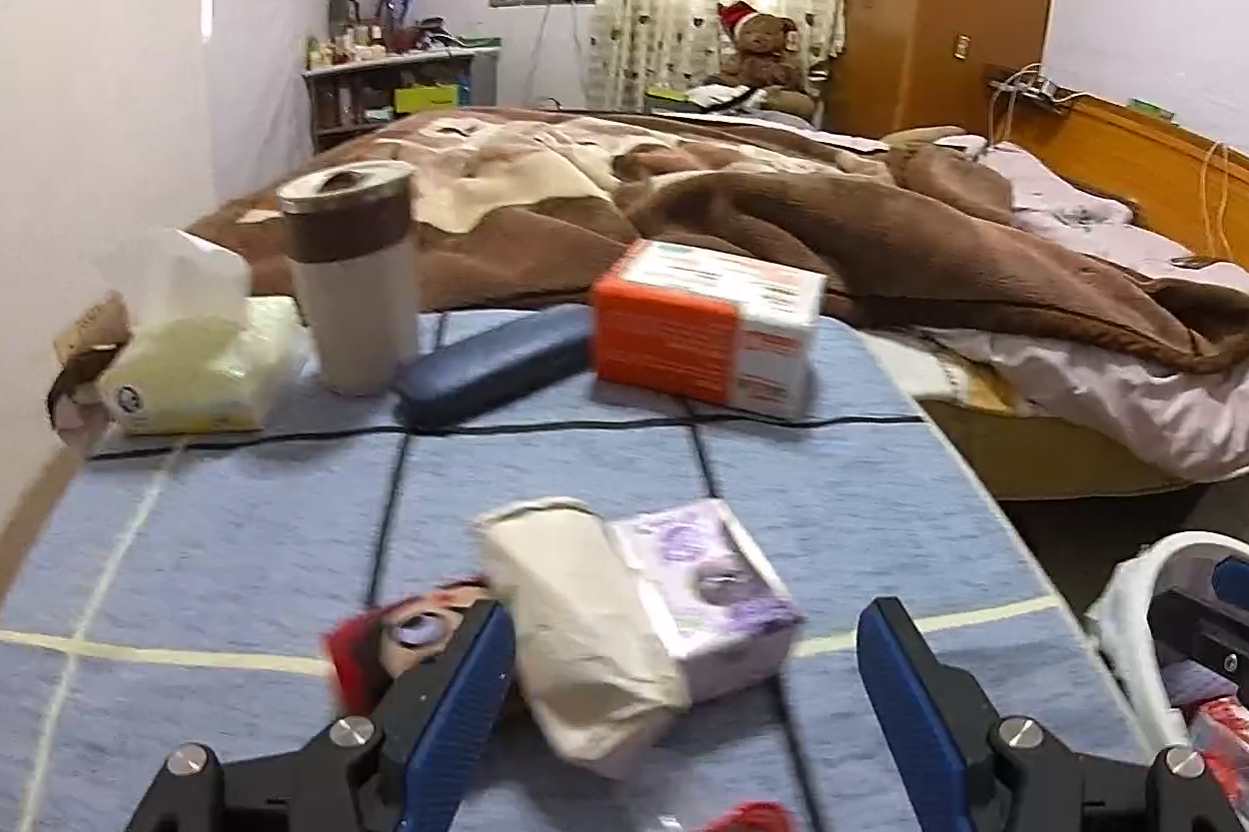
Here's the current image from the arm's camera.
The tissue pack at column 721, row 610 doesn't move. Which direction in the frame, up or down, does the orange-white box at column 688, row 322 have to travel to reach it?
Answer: Down
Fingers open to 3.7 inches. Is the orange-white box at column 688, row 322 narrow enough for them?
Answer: Nope
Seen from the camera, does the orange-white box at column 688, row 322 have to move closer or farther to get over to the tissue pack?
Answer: Closer
